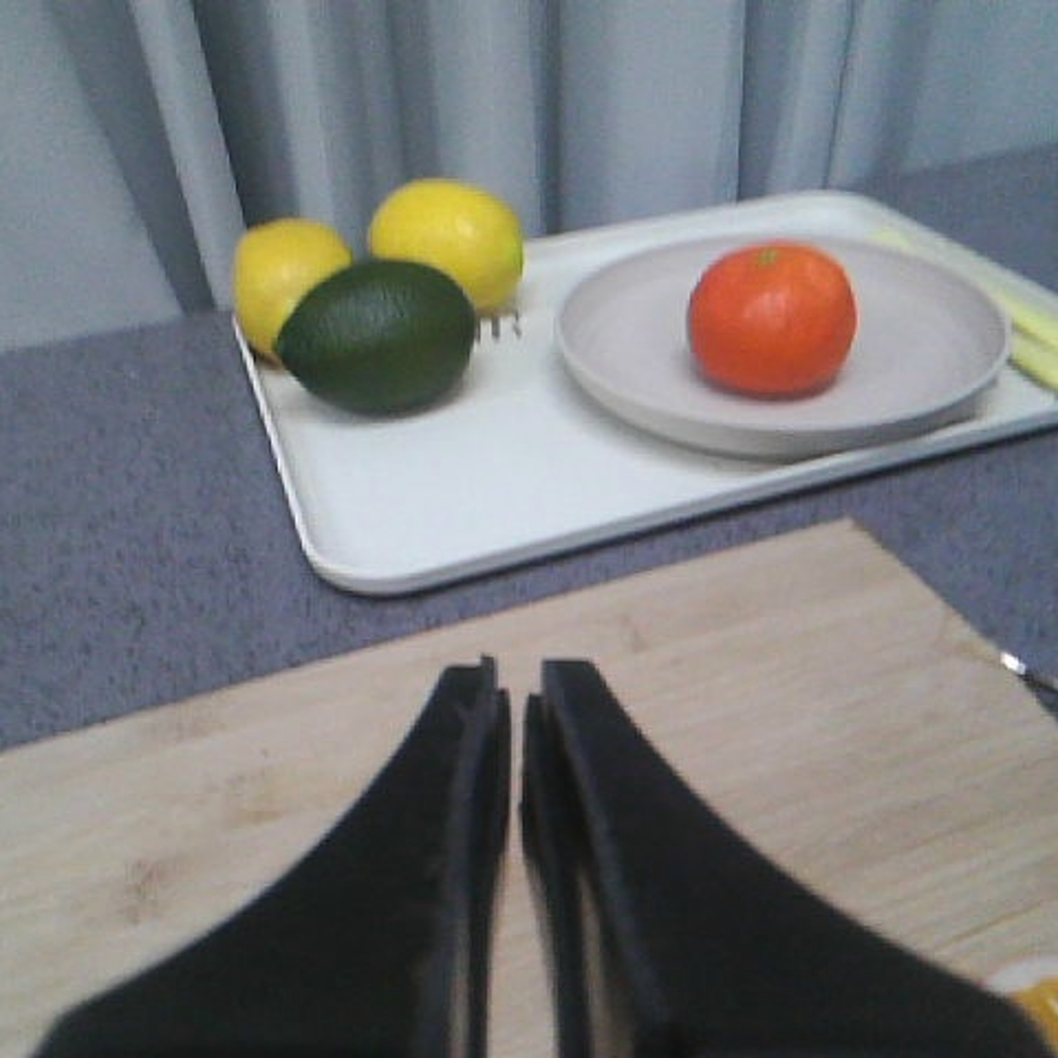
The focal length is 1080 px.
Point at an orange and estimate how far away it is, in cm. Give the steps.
Location: (772, 318)
Edges: (688, 319), (856, 319)
Span in the image = 856 − 688 = 168 px
Physical span ≈ 6.9 cm
Distance from the camera = focal length × physical span / span in the image = 1080 × 6.9 / 168 = 44.4 cm
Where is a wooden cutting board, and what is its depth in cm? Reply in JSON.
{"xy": [827, 704], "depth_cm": 31.3}
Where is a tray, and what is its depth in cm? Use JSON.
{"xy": [519, 472], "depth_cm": 44.2}
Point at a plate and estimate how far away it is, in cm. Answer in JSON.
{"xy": [931, 347], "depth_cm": 51.2}
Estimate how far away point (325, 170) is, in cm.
58.9
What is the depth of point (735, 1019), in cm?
5.3
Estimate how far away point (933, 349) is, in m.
0.51
